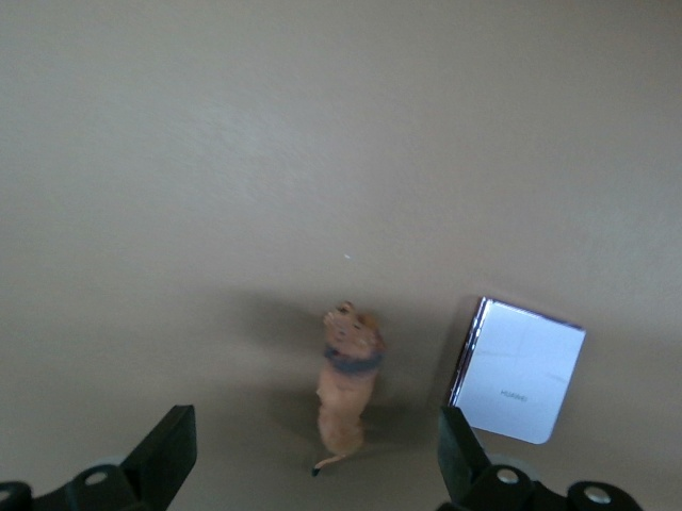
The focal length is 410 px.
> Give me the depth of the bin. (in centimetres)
Not visible.
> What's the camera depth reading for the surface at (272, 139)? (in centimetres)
25.8
